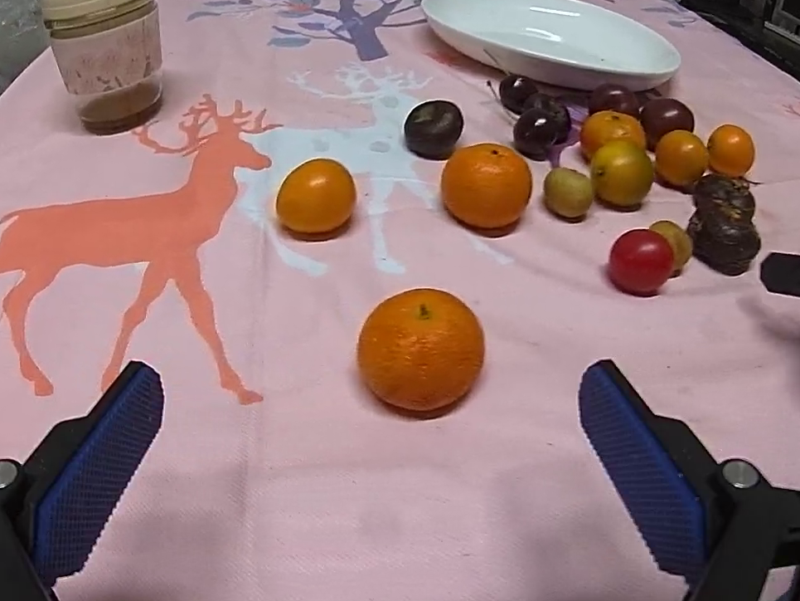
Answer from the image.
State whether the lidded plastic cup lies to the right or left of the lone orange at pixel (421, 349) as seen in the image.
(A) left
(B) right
A

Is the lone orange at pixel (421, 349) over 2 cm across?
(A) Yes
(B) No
A

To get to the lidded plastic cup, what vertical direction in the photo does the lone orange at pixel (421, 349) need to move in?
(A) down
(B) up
B

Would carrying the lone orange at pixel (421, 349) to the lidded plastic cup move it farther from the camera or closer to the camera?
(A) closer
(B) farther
B

